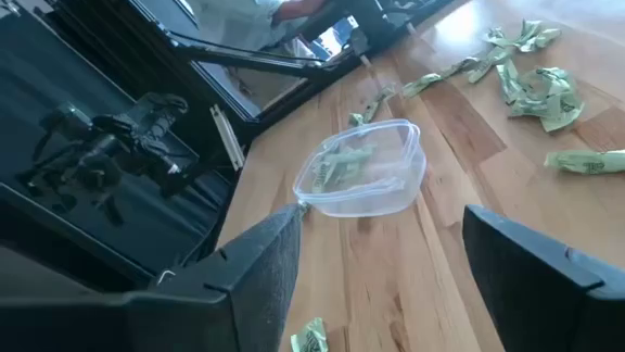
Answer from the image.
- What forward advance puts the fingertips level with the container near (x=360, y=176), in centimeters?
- roughly 26 cm
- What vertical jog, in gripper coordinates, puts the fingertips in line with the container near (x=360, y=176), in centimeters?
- 10 cm down
